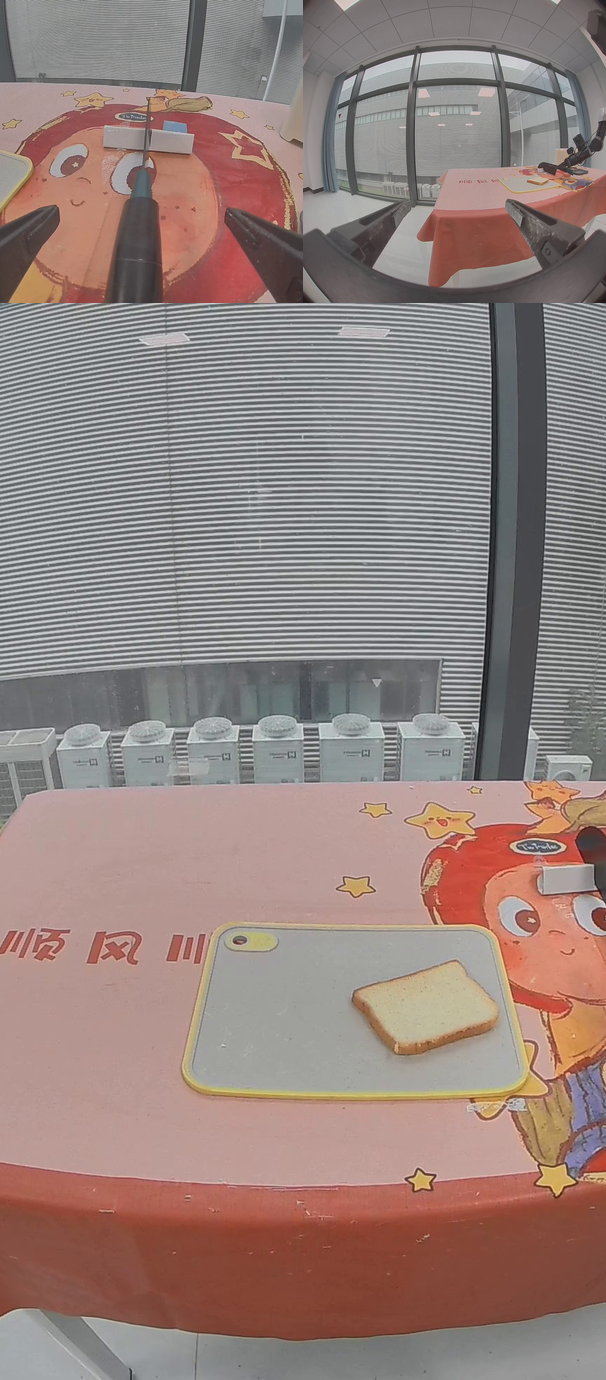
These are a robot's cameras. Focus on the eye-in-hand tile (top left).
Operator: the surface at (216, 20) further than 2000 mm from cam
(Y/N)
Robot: N
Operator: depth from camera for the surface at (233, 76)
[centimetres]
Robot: 104.8 cm
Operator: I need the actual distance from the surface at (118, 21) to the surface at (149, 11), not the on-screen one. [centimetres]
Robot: 20.8 cm
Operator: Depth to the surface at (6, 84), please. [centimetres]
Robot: 43.0 cm
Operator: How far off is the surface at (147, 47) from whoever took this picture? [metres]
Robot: 1.017 m
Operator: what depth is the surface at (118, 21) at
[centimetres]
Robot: 92.6 cm
